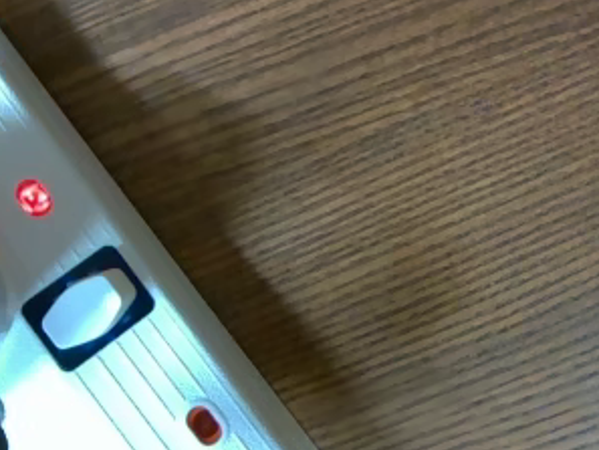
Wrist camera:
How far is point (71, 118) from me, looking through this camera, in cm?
roughly 14.5 centimetres

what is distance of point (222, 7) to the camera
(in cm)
roughly 14.0 centimetres

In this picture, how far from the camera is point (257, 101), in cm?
roughly 14.0 centimetres

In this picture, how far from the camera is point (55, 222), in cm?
roughly 12.5 centimetres

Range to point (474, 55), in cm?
roughly 13.3 centimetres

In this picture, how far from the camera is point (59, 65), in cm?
roughly 14.5 centimetres

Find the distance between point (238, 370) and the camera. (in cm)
roughly 13.1 centimetres

